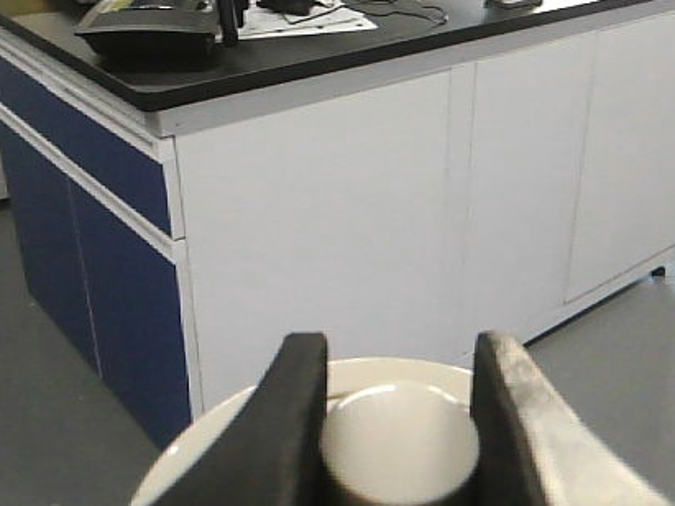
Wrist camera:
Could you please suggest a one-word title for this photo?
Workbench

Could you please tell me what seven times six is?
Forty-two

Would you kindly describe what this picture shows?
A gripper holds a rounded white object above a cream-coloured round surface, with a black-topped bench with white panels and navy blue fronts behind it.

How far are the point at (219,158) and the point at (161,22) from each other? Answer in a sentence.
The distance of the point at (219,158) from the point at (161,22) is about 8.3 inches.

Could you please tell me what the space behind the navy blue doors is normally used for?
It is normally used for storing things.

Seen from the camera, which is farther off, the point at (161,22) or the point at (403,487)? Answer in a sentence.
Measured from the camera, the farther of the point at (161,22) and the point at (403,487) is the point at (161,22).

The point at (137,199) is how far from the camera? Answer in a sentence.
The picture puts the point at (137,199) at a depth of 48.0 inches.

does the camera sit more than 30 inches from the black-topped bench at (317,50)
Write 1 for yes and 0 for no.
1

